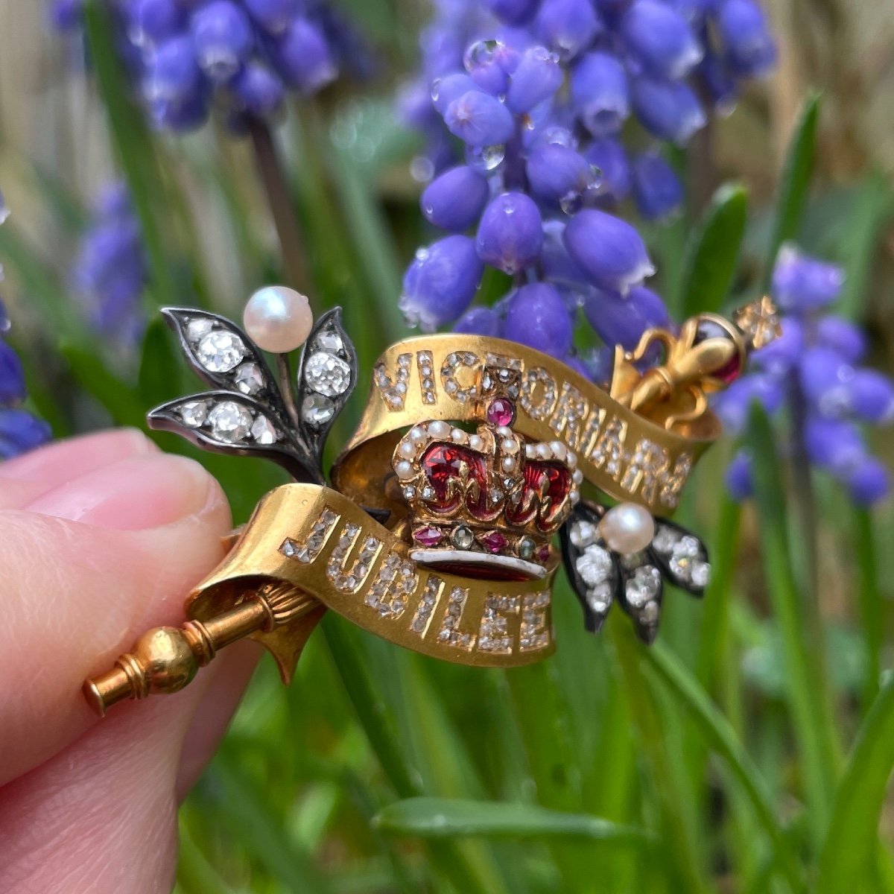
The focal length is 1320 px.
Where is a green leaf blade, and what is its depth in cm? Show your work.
Location: (499, 822)
Endpoints: (378, 813), (649, 835)
Size in the image = sqrt((649 - 378)^2 + (835 - 813)^2) = 272 px
Real size: about 2.0 cm
Distance from the camera = focal length * real size / size in the image = 1320 * 2.0 / 272 = 9.7 cm
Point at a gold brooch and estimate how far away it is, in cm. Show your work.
Location: (443, 492)
Endpoints: (84, 685), (717, 433)
Size in the image = sqrt((717 - 84)^2 + (685 - 433)^2) = 681 px
Real size: about 4.4 cm
Distance from the camera = focal length * real size / size in the image = 1320 * 4.4 / 681 = 8.5 cm
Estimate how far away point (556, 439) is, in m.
0.09
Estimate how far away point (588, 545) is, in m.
0.09
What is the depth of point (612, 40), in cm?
10.7
